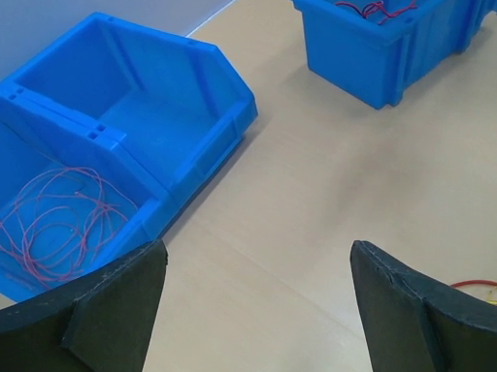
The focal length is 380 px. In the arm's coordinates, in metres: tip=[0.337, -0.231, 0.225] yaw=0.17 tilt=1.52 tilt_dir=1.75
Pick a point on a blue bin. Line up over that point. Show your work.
Blue bin: at (372, 59)
Going straight down, the gripper lands at: (307, 371)
Error right in the image ~ 0.097 m
Error up in the image ~ 0.301 m
Image right, in the arm's axes = (cos(yaw), sin(yaw)) = (cos(0.17), sin(0.17)) = (0.986, 0.169)
Image up, in the arm's axes = (-sin(yaw), cos(yaw)) = (-0.169, 0.986)
Move = error right * image right + error up * image up = 0.097 * (0.986, 0.169) + 0.301 * (-0.169, 0.986) = (0.045, 0.313) m
Target = tip + move = (0.337, -0.231) + (0.045, 0.313) = (0.382, 0.082) m
Distance to move = sqrt(0.045**2 + 0.313**2) = 0.316 m
Lined up already (within 0.02 m)? 0.316 >= 0.02, so no
